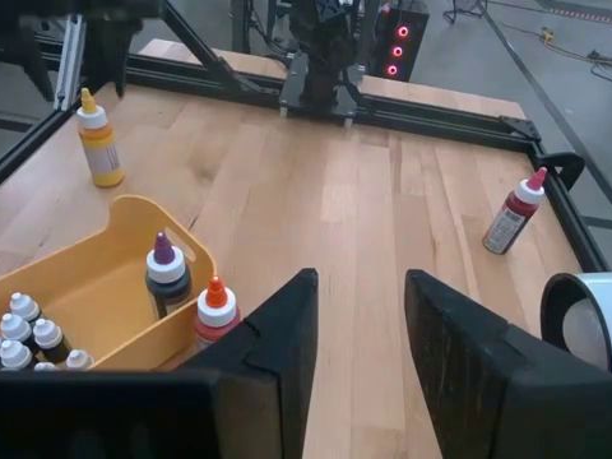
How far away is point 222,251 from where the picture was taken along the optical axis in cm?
45.6

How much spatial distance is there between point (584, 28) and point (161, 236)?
16.034 ft

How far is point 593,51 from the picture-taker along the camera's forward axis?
3.572 metres

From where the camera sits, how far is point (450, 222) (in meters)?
0.539

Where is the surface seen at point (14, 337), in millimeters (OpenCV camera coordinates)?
(-221, 82, 318)

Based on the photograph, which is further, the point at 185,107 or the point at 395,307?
the point at 185,107

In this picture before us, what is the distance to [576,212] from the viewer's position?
55.8cm

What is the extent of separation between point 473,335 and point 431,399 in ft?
0.081

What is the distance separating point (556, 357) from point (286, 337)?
42 millimetres

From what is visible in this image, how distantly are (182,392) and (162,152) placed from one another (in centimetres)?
57.9

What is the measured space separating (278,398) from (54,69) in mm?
802

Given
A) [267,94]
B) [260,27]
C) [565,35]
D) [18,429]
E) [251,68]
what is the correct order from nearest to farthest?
[18,429] < [267,94] < [251,68] < [260,27] < [565,35]

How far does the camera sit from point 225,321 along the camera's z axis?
295 millimetres

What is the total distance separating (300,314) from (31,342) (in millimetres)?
340

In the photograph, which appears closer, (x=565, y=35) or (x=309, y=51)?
(x=309, y=51)

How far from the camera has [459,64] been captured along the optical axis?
323.1cm

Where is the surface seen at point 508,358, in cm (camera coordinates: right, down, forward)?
(3.0, 1.9, 6.1)

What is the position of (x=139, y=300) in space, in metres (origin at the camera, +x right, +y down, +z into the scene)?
(-0.157, 0.067, 0.394)

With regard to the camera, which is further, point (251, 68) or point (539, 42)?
point (539, 42)

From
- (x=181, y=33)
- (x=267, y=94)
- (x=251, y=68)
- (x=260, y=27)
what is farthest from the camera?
(x=260, y=27)

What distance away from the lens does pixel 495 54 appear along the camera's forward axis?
3.502m

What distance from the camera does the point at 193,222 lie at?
0.483 meters

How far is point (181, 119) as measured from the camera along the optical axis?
0.634 m
